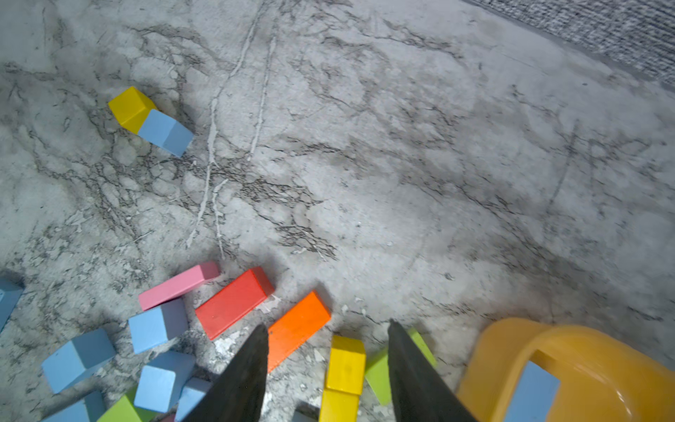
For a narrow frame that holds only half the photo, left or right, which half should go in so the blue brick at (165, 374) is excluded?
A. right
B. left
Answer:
A. right
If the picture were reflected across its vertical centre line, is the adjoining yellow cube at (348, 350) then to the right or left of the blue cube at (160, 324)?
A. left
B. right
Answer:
A. left
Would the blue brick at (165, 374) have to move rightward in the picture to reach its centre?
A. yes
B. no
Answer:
A. yes
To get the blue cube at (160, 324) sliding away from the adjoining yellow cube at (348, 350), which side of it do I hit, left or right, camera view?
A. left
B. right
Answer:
B. right
